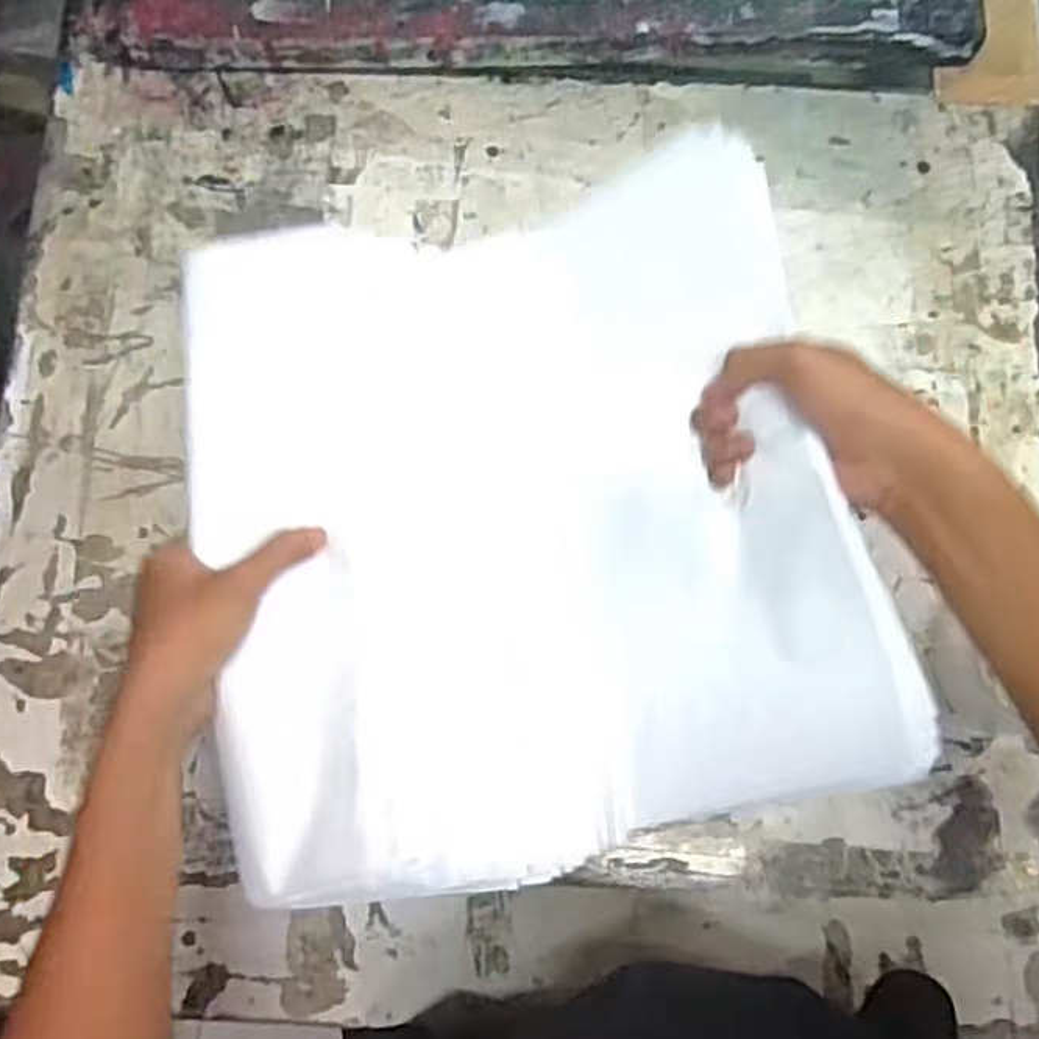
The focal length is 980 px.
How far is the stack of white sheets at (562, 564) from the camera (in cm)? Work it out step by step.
Edge pixels: (213, 741), (885, 584)
True size ≈ 36.5 cm
Apparent size = sqrt((885 - 213)^2 + (741 - 584)^2) = 690 px
Distance = focal length * true size / apparent size = 980 * 36.5 / 690 = 51.8 cm
